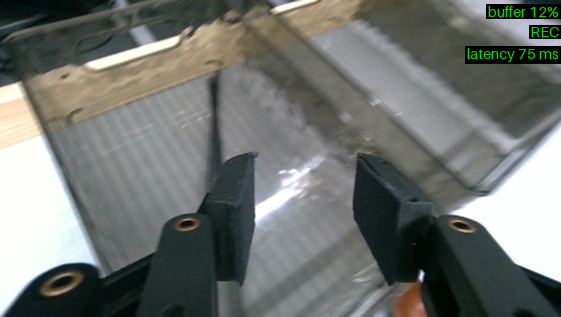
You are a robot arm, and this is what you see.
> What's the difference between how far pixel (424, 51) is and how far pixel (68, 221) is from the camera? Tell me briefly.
Pixel (424, 51) sits 11cm further back.
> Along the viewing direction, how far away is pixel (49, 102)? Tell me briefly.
23cm or so.
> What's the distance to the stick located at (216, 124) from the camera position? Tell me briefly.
About 26cm from the camera.
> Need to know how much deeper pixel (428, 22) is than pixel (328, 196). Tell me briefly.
6cm.
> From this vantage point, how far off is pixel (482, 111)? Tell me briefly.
29cm or so.
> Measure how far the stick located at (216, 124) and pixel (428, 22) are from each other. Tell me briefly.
It's about 24cm.
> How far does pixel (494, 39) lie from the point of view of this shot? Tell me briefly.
I'd say 27cm.
